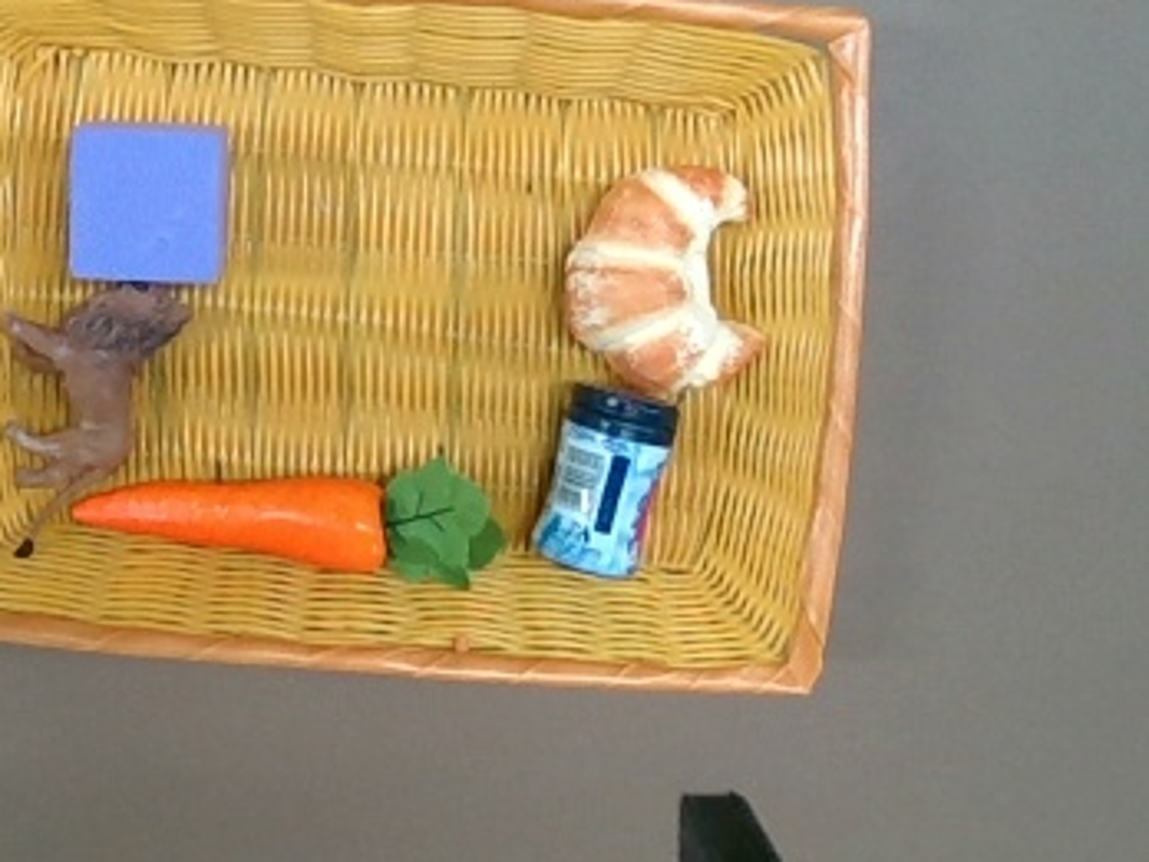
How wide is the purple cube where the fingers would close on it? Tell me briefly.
A gripper closing on the purple cube needs an opening of about 6.1 centimetres.

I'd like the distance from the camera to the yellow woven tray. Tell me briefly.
In this image, the depth of the yellow woven tray is roughly 56.7 centimetres.

